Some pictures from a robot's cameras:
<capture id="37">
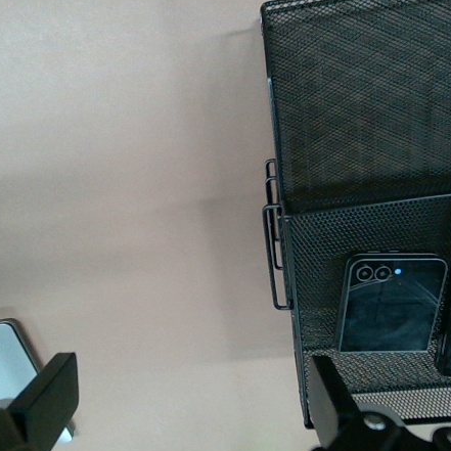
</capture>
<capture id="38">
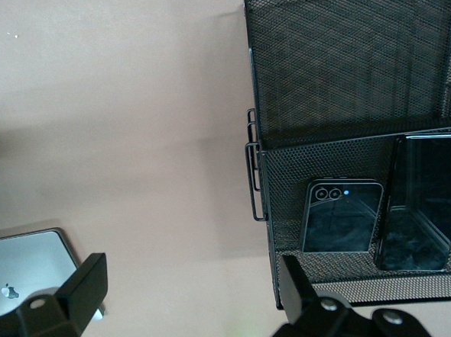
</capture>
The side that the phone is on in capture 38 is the right.
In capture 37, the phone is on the right.
